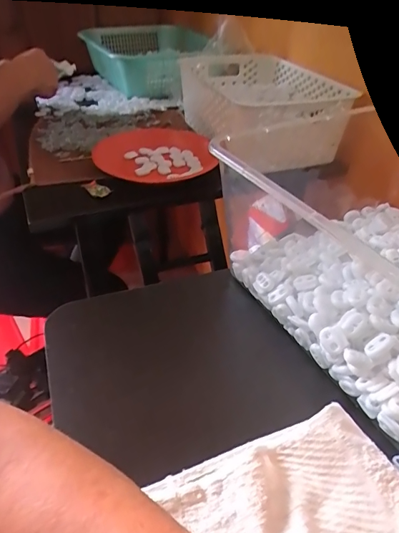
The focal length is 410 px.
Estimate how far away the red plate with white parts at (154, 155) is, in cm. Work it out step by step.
Opposite edges: (92, 161), (209, 149)
True size ≈ 18.7 cm
Size in pixels = √((209 − 92)² + (161 − 149)²) = 118 px
Distance = focal length × true size / size in pixels = 410 × 18.7 / 118 = 65.0 cm
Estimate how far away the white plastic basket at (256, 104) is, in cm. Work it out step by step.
Opposite edges: (179, 63), (343, 134)
True size ≈ 32.3 cm
Size in pixels = √((343 − 179)² + (134 − 63)²) = 179 px
Distance = focal length × true size / size in pixels = 410 × 32.3 / 179 = 74.0 cm
